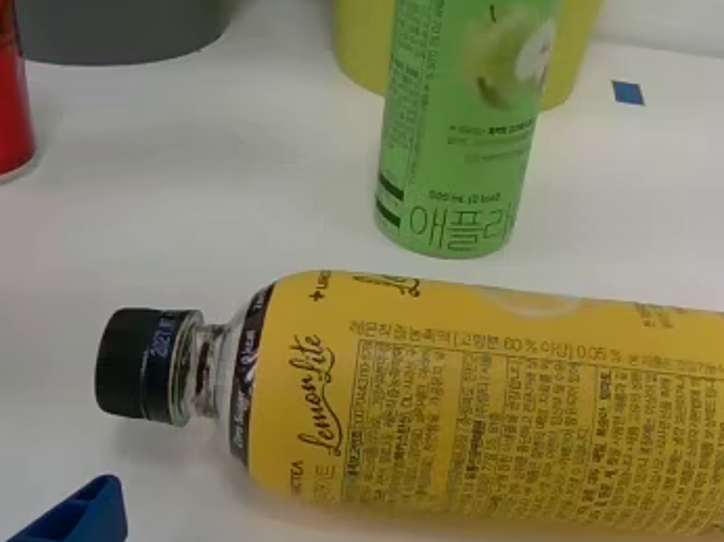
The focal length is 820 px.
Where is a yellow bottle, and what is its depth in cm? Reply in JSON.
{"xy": [369, 392], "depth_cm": 20.2}
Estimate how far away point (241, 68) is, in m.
0.506
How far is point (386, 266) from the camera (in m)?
0.344
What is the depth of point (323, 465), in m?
0.206
